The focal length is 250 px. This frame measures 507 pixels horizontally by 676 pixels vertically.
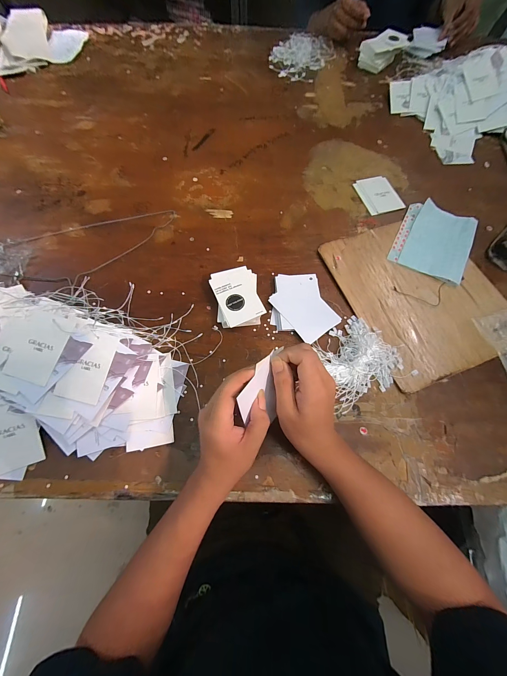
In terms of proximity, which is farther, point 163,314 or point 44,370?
point 163,314

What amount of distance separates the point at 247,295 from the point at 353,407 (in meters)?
0.231

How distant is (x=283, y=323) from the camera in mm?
401

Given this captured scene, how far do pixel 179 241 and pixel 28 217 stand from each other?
301 millimetres

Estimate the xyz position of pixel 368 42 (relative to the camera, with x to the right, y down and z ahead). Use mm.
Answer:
(296, -762, 653)

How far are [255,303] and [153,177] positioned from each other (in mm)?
386

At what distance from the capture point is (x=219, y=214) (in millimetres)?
502

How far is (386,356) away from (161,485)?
36.1 centimetres

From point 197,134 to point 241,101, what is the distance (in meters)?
0.156

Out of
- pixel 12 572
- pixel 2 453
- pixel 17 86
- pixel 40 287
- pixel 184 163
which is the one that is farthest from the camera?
pixel 12 572

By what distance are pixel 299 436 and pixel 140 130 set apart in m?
0.737

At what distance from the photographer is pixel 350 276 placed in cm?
44.1

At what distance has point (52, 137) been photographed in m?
0.579

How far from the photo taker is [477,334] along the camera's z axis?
1.283 ft

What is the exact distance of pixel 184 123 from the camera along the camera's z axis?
0.599 metres

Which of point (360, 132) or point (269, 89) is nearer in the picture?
point (360, 132)

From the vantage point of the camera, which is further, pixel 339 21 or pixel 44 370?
pixel 339 21

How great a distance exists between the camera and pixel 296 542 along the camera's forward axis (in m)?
0.435

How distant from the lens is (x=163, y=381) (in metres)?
0.365

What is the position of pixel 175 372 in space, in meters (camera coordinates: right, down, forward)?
(-0.116, 0.050, 0.375)

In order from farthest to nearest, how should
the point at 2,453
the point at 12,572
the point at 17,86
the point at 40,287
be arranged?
the point at 12,572, the point at 17,86, the point at 40,287, the point at 2,453

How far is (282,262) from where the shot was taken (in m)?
0.459

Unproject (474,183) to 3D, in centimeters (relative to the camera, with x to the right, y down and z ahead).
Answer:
(46.4, -32.4, 53.2)
